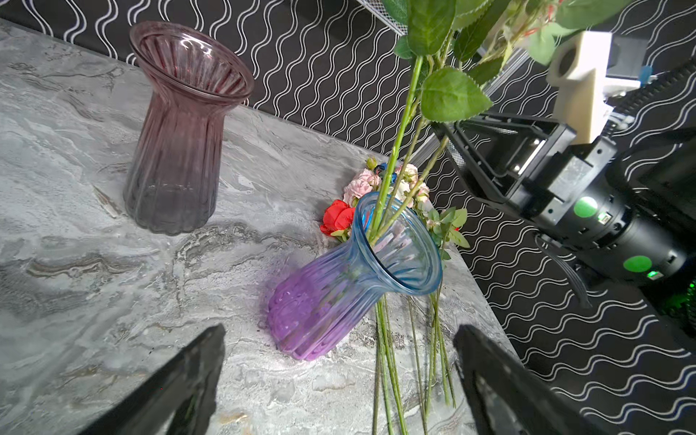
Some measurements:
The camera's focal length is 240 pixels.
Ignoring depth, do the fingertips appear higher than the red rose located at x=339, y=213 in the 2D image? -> no
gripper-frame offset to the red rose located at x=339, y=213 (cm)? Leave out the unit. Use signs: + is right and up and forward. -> -0.7, -13.8, +35.3
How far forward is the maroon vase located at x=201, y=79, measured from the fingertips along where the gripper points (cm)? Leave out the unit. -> 21.5
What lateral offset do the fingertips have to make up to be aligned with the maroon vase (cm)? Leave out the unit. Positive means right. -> -14.5
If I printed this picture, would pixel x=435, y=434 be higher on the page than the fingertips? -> no
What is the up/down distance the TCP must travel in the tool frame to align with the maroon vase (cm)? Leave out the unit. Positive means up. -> +8.4
